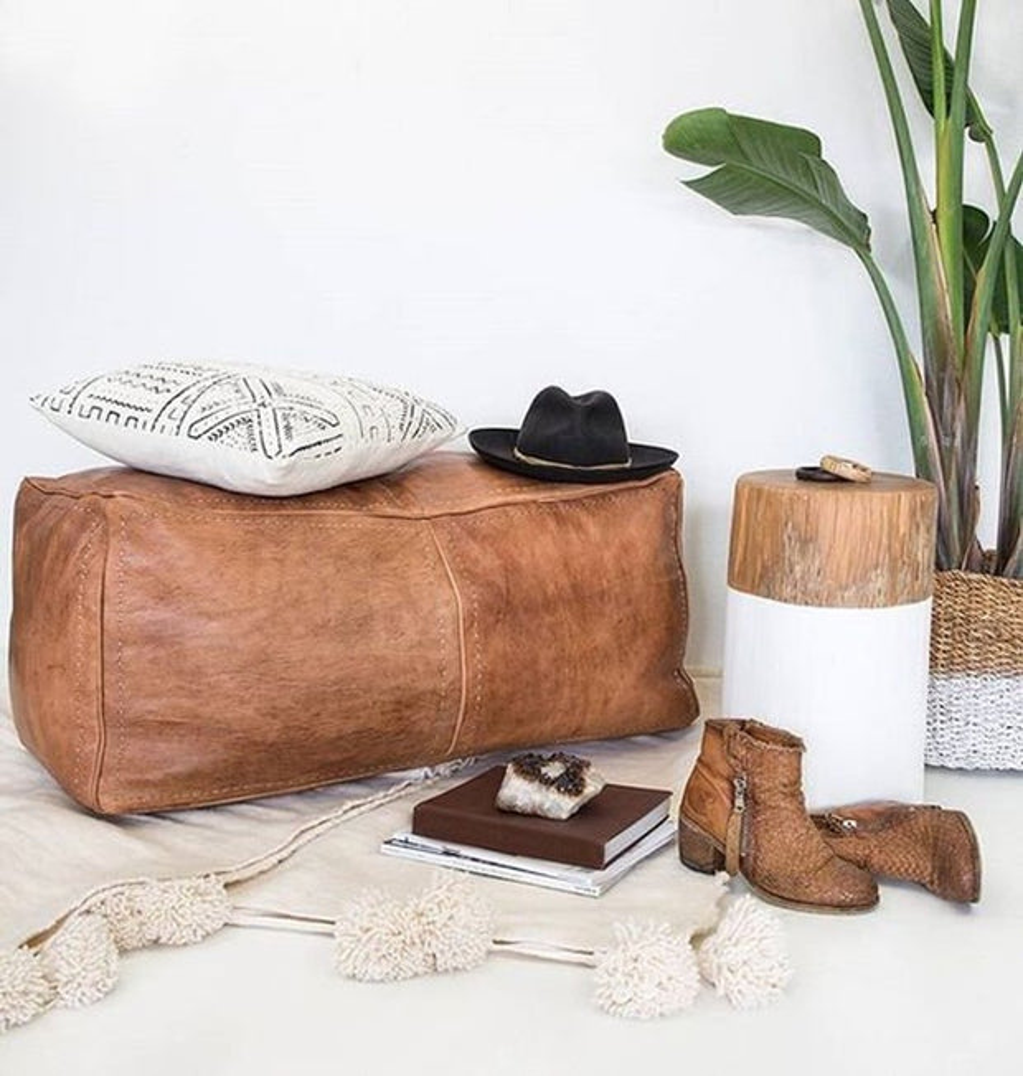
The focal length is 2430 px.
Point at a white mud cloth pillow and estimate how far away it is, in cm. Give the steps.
Location: (246, 423)
Edges: (35, 406), (457, 433)
Apparent size = sqrt((457 - 35)**2 + (433 - 406)**2) = 423 px
True size ~ 60.0 cm
Depth = focal length * true size / apparent size = 2430 * 60.0 / 423 = 344.7 cm
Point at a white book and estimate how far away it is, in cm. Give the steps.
Location: (525, 865)
Edges: (380, 849), (674, 839)
Apparent size = sqrt((674 - 380)**2 + (849 - 839)**2) = 294 px
True size ~ 38.8 cm
Depth = focal length * true size / apparent size = 2430 * 38.8 / 294 = 320.7 cm
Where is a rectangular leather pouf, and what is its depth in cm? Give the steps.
Location: (337, 626)
Edges: (10, 651), (683, 601)
Apparent size = sqrt((683 - 10)**2 + (651 - 601)**2) = 675 px
True size ~ 95.4 cm
Depth = focal length * true size / apparent size = 2430 * 95.4 / 675 = 343.4 cm
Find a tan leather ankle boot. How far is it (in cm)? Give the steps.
Location: (763, 821)
Edges: (702, 745), (835, 910)
Apparent size = sqrt((835 - 702)**2 + (910 - 745)**2) = 212 px
True size ~ 27.6 cm
Depth = focal length * true size / apparent size = 2430 * 27.6 / 212 = 316.4 cm
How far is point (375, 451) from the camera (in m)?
3.527
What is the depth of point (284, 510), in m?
3.428
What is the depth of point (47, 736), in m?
3.384
